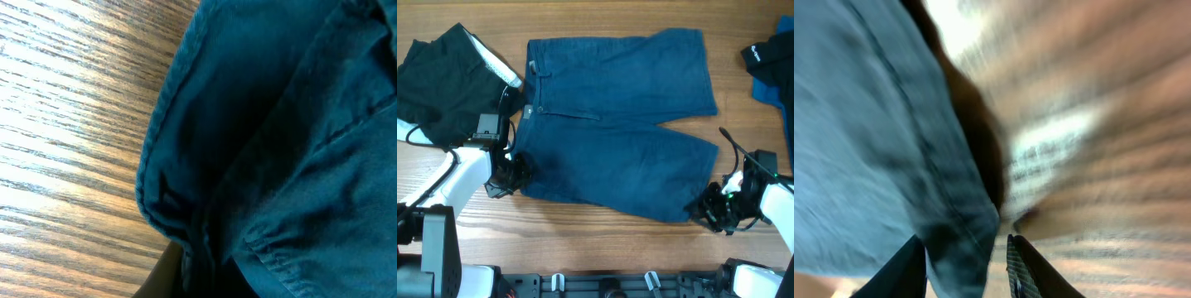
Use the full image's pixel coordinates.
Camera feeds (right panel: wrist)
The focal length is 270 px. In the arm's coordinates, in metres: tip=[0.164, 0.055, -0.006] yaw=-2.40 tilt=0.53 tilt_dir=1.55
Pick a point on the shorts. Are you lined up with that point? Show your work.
Shorts: pixel (817, 124)
Going straight down, the gripper lands at: (974, 241)
Offset right in the picture ≈ -0.064 m
Offset up in the picture ≈ 0.028 m
Picture right, in the arm's axes = (cos(yaw), sin(yaw)) = (cos(-2.40), sin(-2.40)) = (-0.737, -0.675)
Picture up, in the arm's axes = (-sin(yaw), cos(yaw)) = (0.675, -0.737)
Move = offset right × picture right + offset up × picture up = -0.064 × (-0.737, -0.675) + 0.028 × (0.675, -0.737) = (0.066, 0.023) m
Target = tip + move = (0.164, 0.055) + (0.066, 0.023) = (0.230, 0.078) m
Length of the move = √(0.066² + 0.023²) = 0.070 m
Lined up (within 0.02 m)? 0.070 ≥ 0.02, so no
